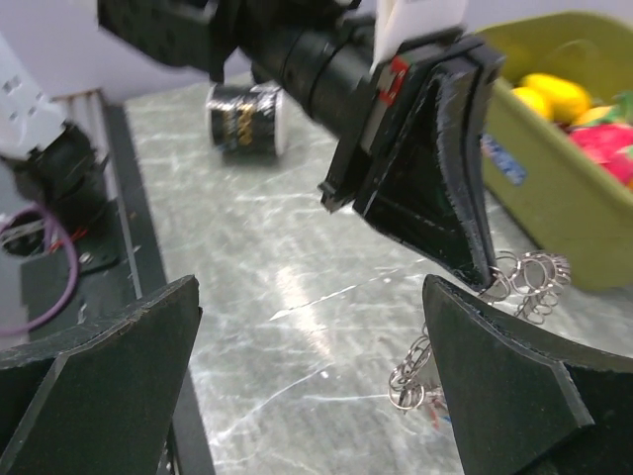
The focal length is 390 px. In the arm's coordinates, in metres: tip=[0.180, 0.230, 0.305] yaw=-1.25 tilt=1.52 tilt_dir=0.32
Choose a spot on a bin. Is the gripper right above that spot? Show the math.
Bin: at (575, 210)
Spot straight below the gripper: (315, 432)
Offset right in the picture ~ 0.288 m
Offset up in the picture ~ 0.208 m
Picture right, in the arm's axes = (cos(yaw), sin(yaw)) = (cos(-1.25), sin(-1.25)) = (0.315, -0.949)
Picture up, in the arm's axes = (-sin(yaw), cos(yaw)) = (0.949, 0.315)
Move = offset right * picture right + offset up * picture up = 0.288 * (0.315, -0.949) + 0.208 * (0.949, 0.315) = (0.288, -0.208) m
Target = tip + move = (0.180, 0.230) + (0.288, -0.208) = (0.468, 0.022) m
Length of the move = sqrt(0.288**2 + (-0.208)**2) = 0.355 m
Lined up (within 0.02 m)? 0.355 >= 0.02, so no
